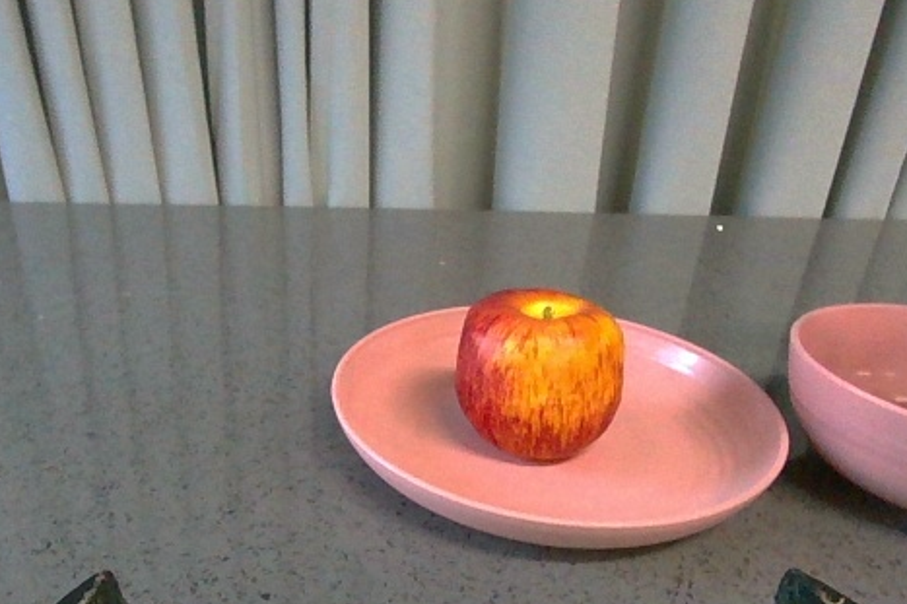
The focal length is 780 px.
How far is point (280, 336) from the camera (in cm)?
46.1
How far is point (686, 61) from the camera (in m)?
0.655
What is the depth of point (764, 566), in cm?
28.7
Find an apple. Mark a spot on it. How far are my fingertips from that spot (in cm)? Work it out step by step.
Where the fingertips would meet: pixel (434, 582), depth ≈ 10.2 cm
Apple: pixel (540, 373), depth ≈ 29.9 cm
Ahead = object depth − fingertip depth = 29.9 − 10.2 = 19.7 cm
Right of the fingertips ≈ 5.8 cm
Down from the fingertips ≈ -3.9 cm
Distance = √(ahead² + right² + down²) = √(19.7² + 5.8² + (-3.9)²) = 20.9 cm
